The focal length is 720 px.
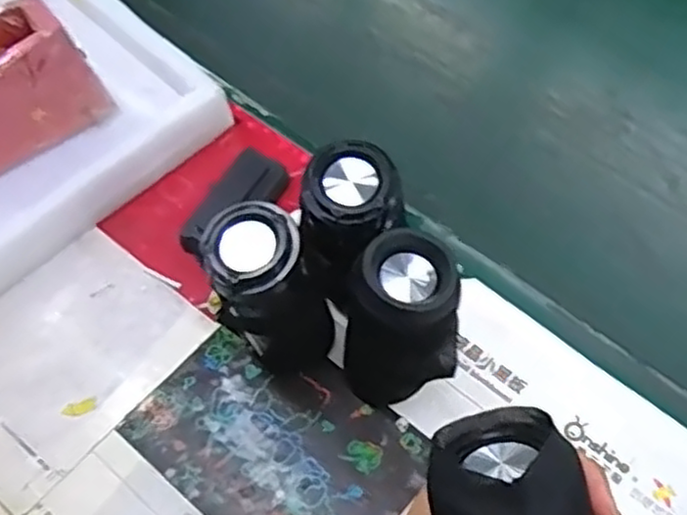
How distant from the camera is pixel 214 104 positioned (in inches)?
25.41

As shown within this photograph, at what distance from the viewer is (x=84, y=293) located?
0.595m

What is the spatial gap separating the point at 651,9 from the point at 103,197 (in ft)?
3.130

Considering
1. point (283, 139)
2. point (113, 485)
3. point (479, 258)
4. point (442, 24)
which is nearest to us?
point (113, 485)

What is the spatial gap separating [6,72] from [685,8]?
990mm

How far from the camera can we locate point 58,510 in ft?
1.644

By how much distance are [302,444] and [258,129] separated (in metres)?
0.304

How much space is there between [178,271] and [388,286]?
0.816ft

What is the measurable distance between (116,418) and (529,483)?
0.360 metres

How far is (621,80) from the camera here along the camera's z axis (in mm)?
1276

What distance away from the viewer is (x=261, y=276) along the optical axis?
1.380 feet

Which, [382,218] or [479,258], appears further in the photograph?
[479,258]

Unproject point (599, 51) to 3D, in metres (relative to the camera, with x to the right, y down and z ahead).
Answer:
(0.455, -0.361, 1.290)

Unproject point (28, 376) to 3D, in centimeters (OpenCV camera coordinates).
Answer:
(-24.1, 9.3, 55.7)

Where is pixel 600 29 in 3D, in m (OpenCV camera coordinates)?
(0.445, -0.389, 1.260)

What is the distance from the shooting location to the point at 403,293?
42.4 cm

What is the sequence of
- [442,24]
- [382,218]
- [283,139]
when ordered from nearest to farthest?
1. [382,218]
2. [283,139]
3. [442,24]

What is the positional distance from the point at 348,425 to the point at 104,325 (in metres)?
0.212

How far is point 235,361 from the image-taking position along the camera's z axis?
55.2cm

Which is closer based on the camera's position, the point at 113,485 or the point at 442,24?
the point at 113,485

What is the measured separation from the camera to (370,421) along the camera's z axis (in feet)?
1.713

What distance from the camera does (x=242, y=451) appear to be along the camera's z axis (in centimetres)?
51.8
